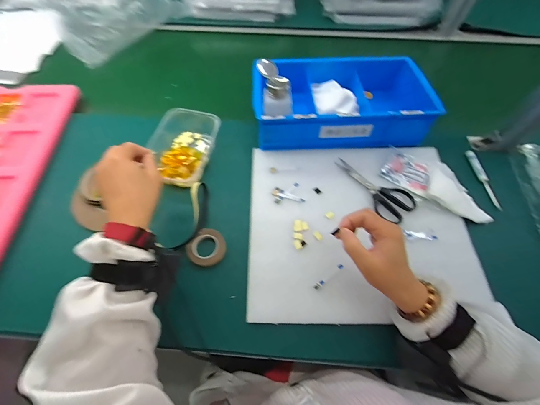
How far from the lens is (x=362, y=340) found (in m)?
0.353

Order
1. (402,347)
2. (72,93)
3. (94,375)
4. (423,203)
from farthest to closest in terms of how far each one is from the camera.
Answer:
(72,93), (423,203), (402,347), (94,375)

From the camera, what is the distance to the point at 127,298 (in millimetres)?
295

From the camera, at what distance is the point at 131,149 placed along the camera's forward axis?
0.361 meters

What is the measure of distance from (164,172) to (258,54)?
601mm

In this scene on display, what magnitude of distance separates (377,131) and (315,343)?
15.44 inches

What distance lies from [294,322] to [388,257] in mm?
171

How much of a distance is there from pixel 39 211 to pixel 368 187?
2.027ft

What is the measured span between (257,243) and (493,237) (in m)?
0.407

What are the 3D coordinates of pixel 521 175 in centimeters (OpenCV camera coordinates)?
(45.6, -4.8, 45.6)

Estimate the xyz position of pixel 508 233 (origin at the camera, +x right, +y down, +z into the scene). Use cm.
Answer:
(40.5, 5.2, 42.8)

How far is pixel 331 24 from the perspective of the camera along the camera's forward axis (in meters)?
0.788

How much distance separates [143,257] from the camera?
30.0 cm

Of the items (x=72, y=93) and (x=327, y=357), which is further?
(x=72, y=93)

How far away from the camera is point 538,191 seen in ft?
1.449

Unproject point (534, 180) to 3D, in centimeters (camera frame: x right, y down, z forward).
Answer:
(46.9, -4.0, 44.6)

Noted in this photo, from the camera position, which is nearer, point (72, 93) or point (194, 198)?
point (194, 198)

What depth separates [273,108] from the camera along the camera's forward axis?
0.446 meters

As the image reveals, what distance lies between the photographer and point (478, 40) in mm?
665

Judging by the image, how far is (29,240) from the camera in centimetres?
45.2

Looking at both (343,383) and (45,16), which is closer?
(343,383)

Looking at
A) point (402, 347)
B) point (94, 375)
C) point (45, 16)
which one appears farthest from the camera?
point (45, 16)

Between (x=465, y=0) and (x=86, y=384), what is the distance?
1071mm
